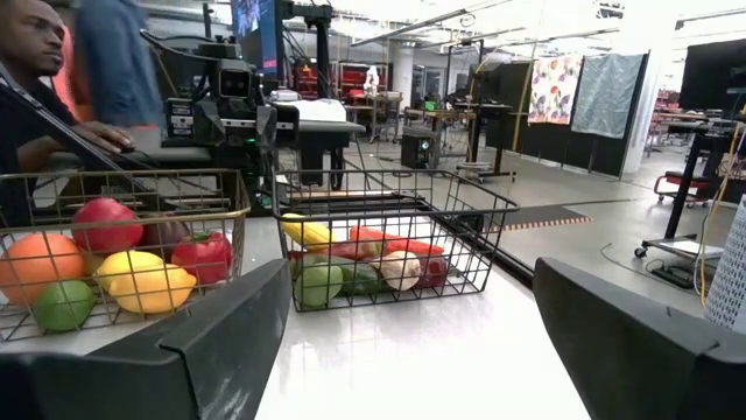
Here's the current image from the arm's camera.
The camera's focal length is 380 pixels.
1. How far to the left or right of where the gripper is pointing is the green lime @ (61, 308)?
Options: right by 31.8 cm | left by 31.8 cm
left by 31.8 cm
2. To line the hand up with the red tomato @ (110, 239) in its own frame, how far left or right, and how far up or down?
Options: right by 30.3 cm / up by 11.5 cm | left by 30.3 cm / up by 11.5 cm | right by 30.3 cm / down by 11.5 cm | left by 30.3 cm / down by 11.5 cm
left by 30.3 cm / down by 11.5 cm
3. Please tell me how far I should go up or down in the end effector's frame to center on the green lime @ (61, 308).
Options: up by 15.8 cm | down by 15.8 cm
down by 15.8 cm
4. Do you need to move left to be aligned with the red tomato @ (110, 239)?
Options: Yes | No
Yes
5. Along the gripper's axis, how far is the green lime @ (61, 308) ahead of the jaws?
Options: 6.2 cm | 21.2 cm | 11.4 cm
21.2 cm
